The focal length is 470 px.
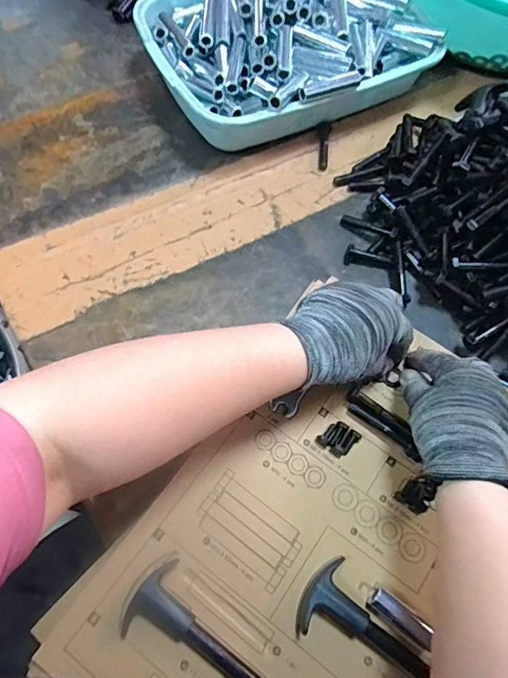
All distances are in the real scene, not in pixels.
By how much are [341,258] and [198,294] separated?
0.151 metres

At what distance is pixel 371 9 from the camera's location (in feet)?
1.828

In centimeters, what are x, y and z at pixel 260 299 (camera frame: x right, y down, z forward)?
(0.5, -3.8, 45.4)

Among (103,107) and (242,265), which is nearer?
(242,265)

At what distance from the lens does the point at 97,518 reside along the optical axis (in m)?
0.361

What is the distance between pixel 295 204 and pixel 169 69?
0.198m

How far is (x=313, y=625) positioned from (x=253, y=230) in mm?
358

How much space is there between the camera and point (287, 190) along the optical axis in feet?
1.707

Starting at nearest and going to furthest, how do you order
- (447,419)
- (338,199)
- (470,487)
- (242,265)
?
(470,487) < (447,419) < (242,265) < (338,199)

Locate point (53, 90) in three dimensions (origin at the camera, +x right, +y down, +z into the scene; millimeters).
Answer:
(-244, -301, 564)

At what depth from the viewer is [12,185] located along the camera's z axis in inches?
19.43

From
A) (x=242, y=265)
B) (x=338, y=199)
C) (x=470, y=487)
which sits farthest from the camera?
(x=338, y=199)

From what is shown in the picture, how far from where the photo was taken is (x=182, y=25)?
542 mm

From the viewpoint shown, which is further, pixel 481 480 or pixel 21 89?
pixel 21 89

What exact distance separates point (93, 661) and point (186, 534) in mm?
98

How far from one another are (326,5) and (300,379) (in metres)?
0.455

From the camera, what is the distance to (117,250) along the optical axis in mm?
465

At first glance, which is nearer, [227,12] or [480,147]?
[480,147]

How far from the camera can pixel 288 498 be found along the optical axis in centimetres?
35.8

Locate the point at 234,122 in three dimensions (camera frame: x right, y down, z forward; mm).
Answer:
(-21, -221, 485)

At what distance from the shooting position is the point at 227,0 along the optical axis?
533mm

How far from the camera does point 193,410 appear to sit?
0.900 feet

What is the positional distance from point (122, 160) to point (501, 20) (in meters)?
0.477
